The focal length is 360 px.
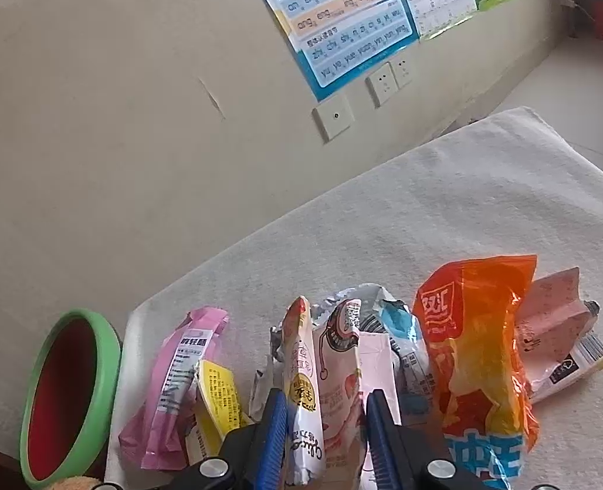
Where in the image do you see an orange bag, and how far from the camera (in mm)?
[476,364], 150 mm

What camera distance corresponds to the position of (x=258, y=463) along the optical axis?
0.245 feet

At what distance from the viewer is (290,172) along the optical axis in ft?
2.483

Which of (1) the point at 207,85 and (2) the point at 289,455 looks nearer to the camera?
(2) the point at 289,455

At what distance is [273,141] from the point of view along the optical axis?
2.286 ft

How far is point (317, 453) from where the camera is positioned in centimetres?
10.3

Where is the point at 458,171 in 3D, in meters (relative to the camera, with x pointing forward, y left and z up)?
(0.335, -0.154, 0.079)

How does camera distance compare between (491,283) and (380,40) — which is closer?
(491,283)

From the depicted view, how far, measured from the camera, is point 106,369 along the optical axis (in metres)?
0.321

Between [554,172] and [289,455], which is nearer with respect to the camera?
[289,455]

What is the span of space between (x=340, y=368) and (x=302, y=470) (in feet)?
0.131

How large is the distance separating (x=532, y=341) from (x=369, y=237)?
18.0 centimetres

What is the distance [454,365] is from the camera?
15.9 cm

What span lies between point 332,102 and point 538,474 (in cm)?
75.1

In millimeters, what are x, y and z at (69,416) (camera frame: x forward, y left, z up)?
(409, 351, -232)

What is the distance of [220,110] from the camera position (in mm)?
595

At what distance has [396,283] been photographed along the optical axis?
280 mm

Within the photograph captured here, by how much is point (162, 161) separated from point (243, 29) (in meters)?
0.268
